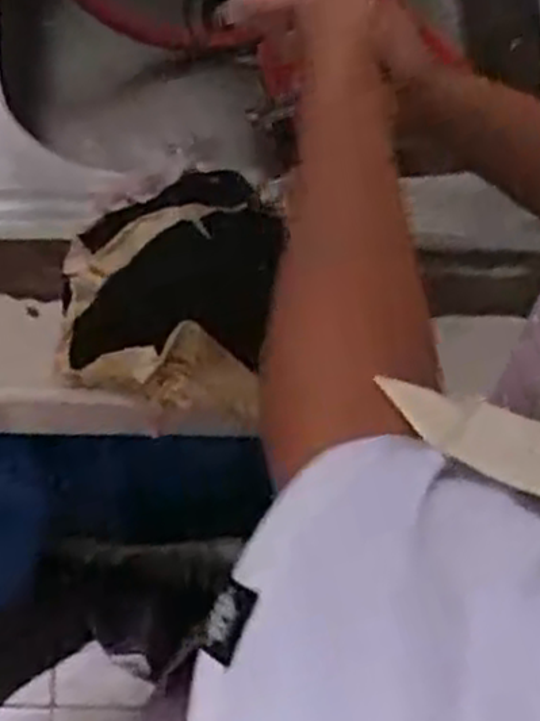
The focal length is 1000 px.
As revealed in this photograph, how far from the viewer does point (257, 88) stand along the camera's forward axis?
0.861m

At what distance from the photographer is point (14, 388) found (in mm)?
595

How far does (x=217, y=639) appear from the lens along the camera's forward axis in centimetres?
34.5

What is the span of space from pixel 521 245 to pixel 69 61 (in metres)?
0.419

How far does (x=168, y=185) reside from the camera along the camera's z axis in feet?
2.115

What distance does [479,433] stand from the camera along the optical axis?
317mm

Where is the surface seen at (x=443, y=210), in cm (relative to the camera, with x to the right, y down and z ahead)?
(11.2, -9.9, 65.6)

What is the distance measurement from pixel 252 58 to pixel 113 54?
123 millimetres

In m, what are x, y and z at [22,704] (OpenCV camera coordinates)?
(-0.315, 0.426, 1.321)

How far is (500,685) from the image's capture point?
21.7cm

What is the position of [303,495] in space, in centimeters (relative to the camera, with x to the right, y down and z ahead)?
(1.1, 4.4, 34.8)

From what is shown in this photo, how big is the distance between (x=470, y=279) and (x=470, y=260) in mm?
13

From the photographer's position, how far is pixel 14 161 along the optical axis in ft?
2.107

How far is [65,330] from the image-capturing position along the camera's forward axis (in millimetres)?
604

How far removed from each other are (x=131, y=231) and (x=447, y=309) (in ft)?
0.668

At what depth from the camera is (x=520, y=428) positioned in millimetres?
309
